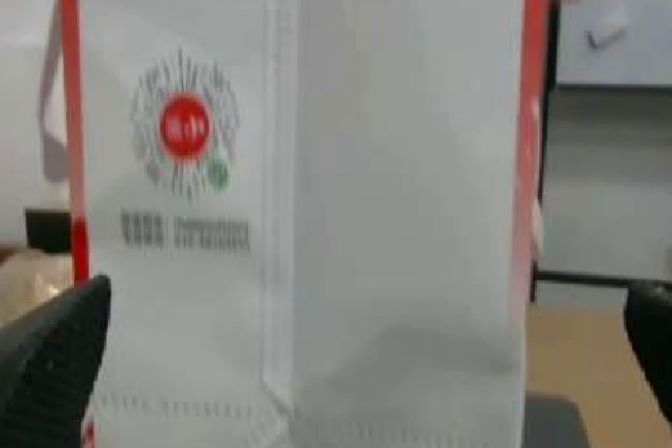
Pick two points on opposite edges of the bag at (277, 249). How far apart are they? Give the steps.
Actual size ≈ 18.9 cm
Edges: (75, 249), (528, 249)
Apparent size = 528 − 75 = 453 px
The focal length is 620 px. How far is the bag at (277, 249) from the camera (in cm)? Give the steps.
Distance from the camera = focal length × actual size ÷ apparent size = 620 × 18.9 ÷ 453 = 25.9 cm
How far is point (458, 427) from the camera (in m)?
0.251
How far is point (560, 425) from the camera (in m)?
0.489
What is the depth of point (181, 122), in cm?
25.9
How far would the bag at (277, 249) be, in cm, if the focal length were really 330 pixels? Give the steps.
Distance from the camera = focal length × actual size ÷ apparent size = 330 × 18.9 ÷ 453 = 13.8 cm
